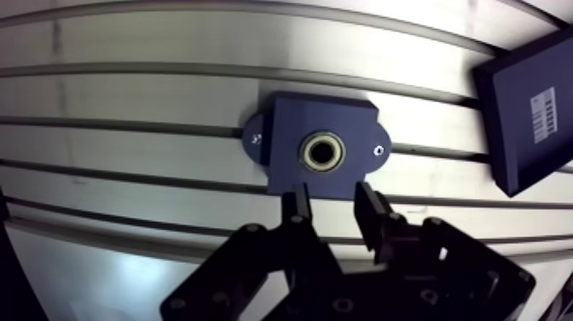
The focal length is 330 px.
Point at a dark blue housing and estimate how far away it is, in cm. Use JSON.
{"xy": [358, 129], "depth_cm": 23.1}
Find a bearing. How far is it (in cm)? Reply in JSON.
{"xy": [308, 152], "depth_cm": 23.7}
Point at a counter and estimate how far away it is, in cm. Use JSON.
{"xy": [128, 111], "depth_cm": 25.1}
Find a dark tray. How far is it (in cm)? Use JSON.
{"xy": [512, 145], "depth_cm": 22.9}
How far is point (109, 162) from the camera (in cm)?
27.2
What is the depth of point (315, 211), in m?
0.291
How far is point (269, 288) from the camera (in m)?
0.316
